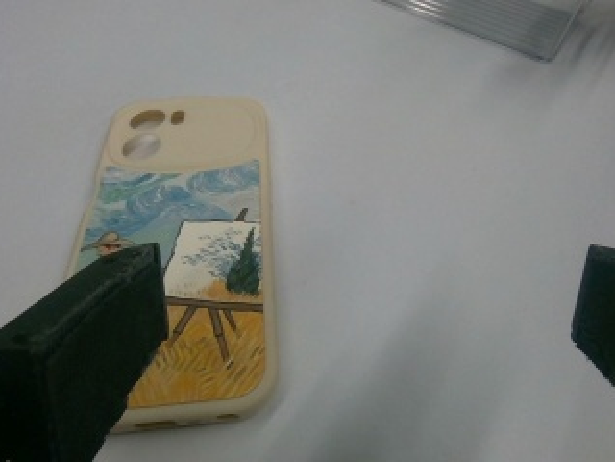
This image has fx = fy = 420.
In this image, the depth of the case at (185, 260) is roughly 17.8 centimetres.
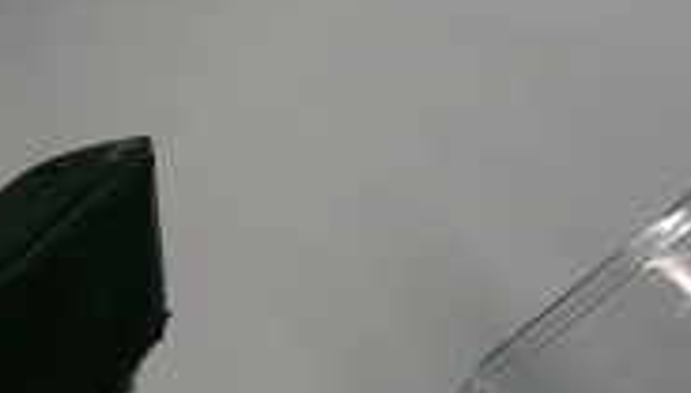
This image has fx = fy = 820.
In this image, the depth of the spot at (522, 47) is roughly 23.3 centimetres.
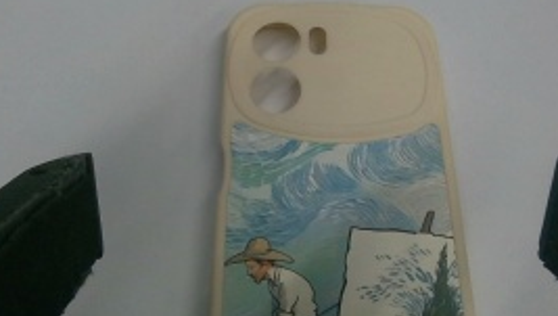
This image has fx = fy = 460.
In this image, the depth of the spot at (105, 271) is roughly 15.6 centimetres.
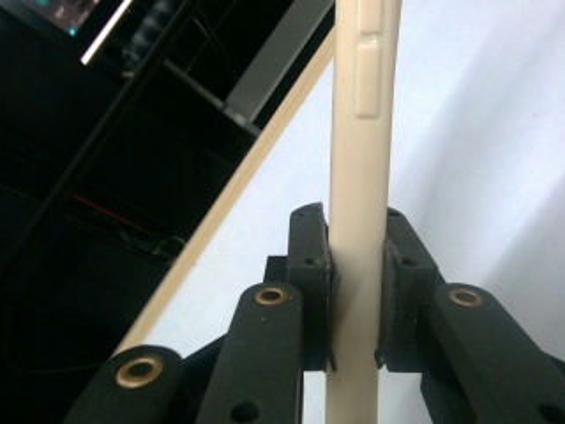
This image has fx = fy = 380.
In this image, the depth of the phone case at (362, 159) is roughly 8.3 centimetres.
